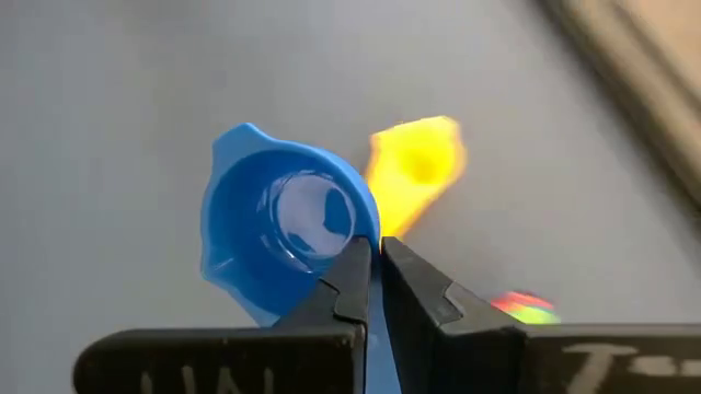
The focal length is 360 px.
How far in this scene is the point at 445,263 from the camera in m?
0.273

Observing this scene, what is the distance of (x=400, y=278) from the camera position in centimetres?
7.9

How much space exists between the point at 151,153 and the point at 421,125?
0.227 m

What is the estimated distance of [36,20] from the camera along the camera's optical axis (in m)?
0.348

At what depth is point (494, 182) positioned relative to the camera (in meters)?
0.295

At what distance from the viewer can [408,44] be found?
341 mm

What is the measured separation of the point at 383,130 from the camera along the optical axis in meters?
0.309

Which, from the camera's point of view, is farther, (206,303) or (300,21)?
(300,21)

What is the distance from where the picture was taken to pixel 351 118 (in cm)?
31.4

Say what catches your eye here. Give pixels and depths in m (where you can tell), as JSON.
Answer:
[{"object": "mat", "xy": [414, 164], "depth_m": 0.282}, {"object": "blue measuring cup", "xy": [278, 236], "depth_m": 0.145}, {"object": "handle", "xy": [374, 317]}]

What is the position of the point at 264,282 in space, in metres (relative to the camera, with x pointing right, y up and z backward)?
(-0.031, -0.032, -0.136)

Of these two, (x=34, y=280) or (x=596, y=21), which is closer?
(x=34, y=280)

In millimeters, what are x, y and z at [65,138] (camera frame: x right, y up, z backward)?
(-244, 52, -306)

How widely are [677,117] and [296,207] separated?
36.0 cm

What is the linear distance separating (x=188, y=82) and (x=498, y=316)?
13.34 inches

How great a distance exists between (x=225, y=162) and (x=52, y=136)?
0.926 ft

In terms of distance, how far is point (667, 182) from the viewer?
0.964 ft
